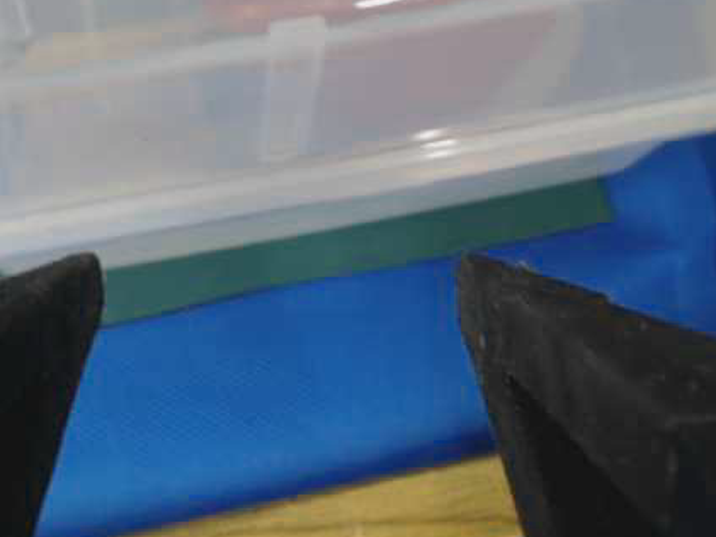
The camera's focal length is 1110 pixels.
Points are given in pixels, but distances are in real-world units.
point-to-point distance pixel 159,510–pixel 502,332: 14 centimeters
depth at pixel 403,141: 23 centimeters
pixel 159,510 depth from viewpoint: 26 centimeters
pixel 502,332 range from camera: 15 centimeters
pixel 310,395 depth value: 27 centimeters
